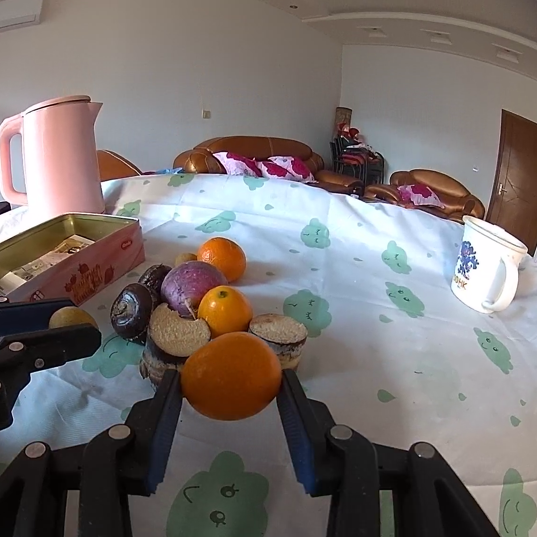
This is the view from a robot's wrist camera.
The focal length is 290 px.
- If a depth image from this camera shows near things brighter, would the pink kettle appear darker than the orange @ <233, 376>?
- Yes
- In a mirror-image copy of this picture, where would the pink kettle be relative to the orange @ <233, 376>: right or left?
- Right
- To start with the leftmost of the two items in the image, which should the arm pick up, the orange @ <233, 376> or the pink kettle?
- The pink kettle
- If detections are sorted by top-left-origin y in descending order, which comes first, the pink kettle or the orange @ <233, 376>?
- The orange
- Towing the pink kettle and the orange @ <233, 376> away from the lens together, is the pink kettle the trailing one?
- No
